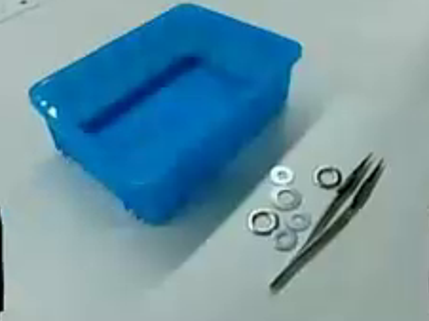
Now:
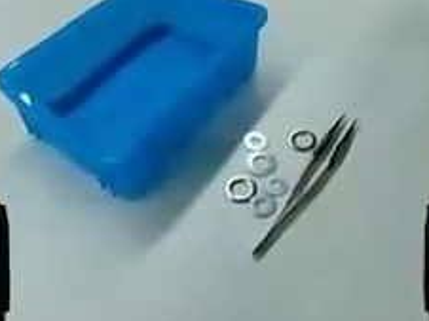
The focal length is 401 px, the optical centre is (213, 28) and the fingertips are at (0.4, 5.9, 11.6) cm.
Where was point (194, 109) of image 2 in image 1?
[223, 141]
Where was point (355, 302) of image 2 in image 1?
out of view
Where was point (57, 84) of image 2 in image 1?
[88, 104]
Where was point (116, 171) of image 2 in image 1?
[141, 195]
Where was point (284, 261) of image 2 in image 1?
[302, 294]
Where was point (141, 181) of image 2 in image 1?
[166, 207]
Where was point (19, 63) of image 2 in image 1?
[52, 80]
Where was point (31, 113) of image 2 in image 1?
[60, 130]
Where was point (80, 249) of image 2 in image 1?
[99, 269]
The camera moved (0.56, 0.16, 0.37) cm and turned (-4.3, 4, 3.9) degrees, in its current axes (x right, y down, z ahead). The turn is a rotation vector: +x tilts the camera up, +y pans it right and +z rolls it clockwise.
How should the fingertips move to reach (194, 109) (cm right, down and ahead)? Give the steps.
In image 1: (223, 141)
Lens distortion: small
With the camera's turn undone = (223, 141) rotated by (4.3, -4, -3.9) degrees = (202, 109)
Shift in x = 202 - 194 = 8 px, too small to triangulate
Estimated depth ~ 24.7 cm
Right of the camera = (x - centre x) * depth / focal length = (194 - 213) * 24.7 / 401 = -1.2 cm
Down from the camera = (y - centre y) * depth / focal length = (109 - 28) * 24.7 / 401 = 5.0 cm
From the fingertips = (right, down, depth) - fingertips = (-1.2, 5.0, 24.7) - (0.4, 5.9, 11.6) = (-1.6, -0.9, 13.1) cm
Between the fingers? no
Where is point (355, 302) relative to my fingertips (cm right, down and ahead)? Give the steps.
In image 1: out of view, so can't triangulate
Estimated depth ~ 16.1 cm
Right of the camera ~ 7.3 cm
Down from the camera ~ 14.1 cm
From the fingertips = (right, down, depth) - fingertips = (7.3, 14.1, 16.1) - (0.4, 5.9, 11.6) = (6.9, 8.2, 4.5) cm
Between the fingers? no
